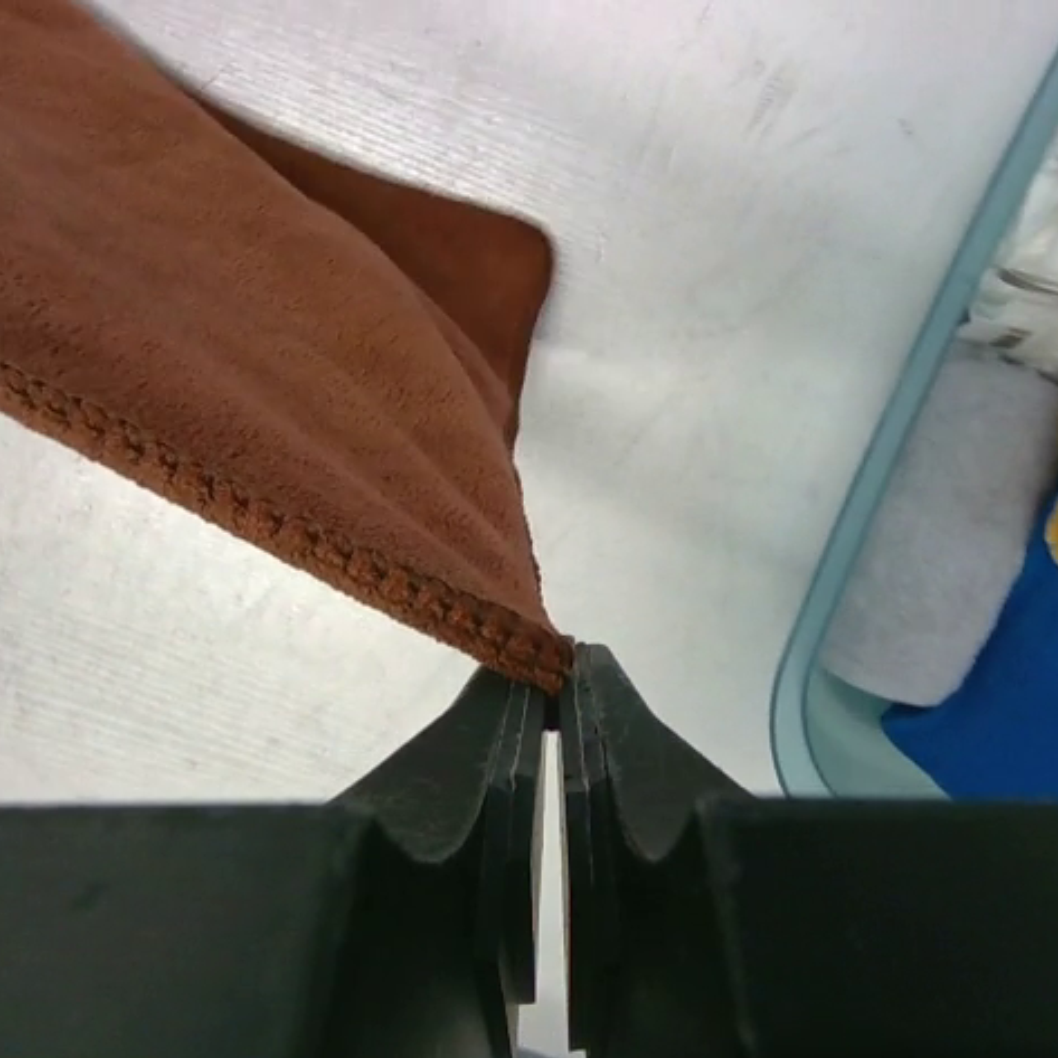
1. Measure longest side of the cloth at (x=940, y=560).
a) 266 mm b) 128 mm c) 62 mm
b) 128 mm
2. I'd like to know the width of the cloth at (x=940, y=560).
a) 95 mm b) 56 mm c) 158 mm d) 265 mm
b) 56 mm
